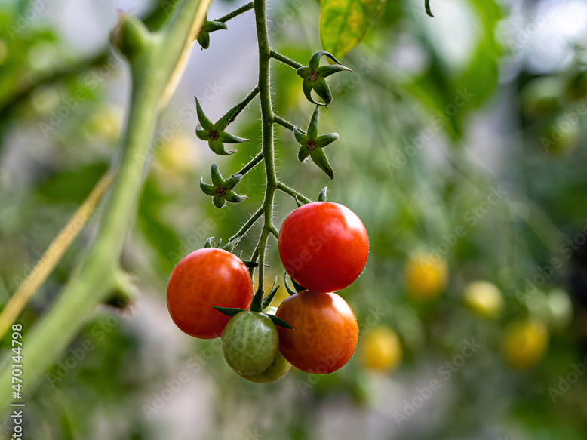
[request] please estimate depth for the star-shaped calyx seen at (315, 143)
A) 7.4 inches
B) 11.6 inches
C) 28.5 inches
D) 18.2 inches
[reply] B
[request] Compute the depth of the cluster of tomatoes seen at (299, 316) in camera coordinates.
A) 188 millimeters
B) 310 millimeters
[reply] B
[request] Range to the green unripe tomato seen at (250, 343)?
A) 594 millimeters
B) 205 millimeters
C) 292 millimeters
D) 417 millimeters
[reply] C
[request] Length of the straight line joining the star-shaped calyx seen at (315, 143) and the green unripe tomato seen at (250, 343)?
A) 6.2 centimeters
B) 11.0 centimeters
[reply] A
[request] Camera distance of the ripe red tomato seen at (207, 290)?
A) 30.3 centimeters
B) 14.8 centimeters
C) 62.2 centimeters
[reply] A
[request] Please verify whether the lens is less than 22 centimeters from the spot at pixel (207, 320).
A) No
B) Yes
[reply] A
